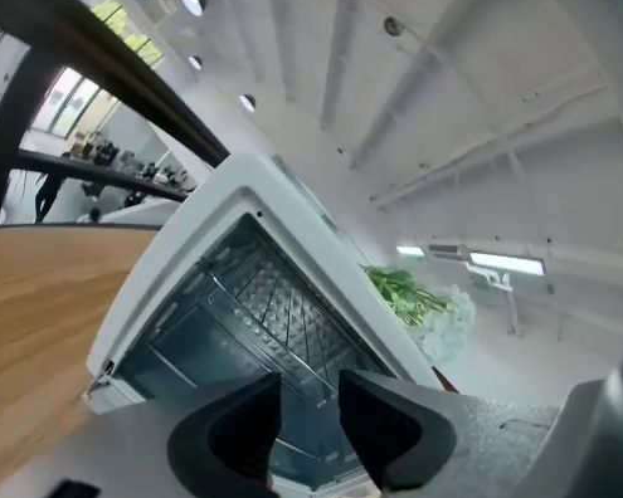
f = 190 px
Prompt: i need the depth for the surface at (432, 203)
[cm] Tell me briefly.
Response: The surface at (432, 203) is at a depth of 347.8 cm.

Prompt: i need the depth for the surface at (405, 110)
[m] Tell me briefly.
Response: Looking through the camera, the surface at (405, 110) is about 2.688 m away.

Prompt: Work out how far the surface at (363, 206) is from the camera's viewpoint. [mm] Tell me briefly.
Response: Measured from the camera, the surface at (363, 206) is 5645 mm away.

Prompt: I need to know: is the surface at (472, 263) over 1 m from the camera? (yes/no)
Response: Yes

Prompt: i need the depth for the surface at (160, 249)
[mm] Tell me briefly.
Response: From the lens, the surface at (160, 249) is about 93 mm away.

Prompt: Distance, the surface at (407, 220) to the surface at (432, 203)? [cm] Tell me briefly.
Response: The surface at (407, 220) and the surface at (432, 203) sit about 127.7 cm from each other.

